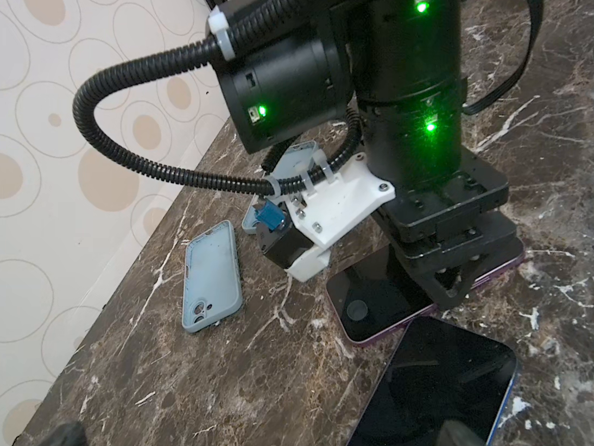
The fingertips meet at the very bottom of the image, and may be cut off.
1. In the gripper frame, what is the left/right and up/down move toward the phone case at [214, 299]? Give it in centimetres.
5.0 left, 16.6 down
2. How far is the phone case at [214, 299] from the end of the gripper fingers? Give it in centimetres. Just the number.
33.2
